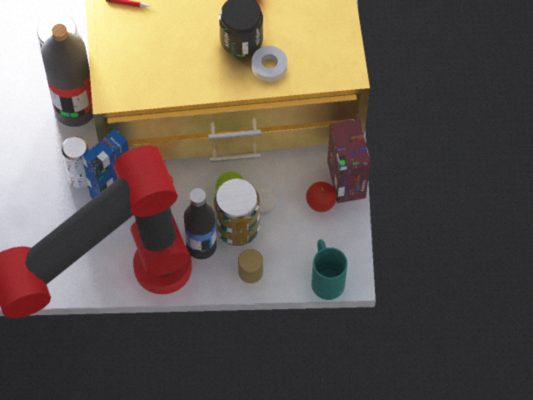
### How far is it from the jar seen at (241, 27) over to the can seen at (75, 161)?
Straight line: 0.42 m.

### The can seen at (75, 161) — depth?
Maybe 3.36 m.

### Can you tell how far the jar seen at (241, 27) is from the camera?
3.27 m, roughly.

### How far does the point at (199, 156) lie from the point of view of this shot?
Approximately 3.48 m.

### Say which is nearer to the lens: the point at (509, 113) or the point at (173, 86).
The nearer one is the point at (173, 86).

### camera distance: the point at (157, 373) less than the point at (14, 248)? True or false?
false

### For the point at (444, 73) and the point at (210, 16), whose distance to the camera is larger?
The point at (444, 73), it's more distant.

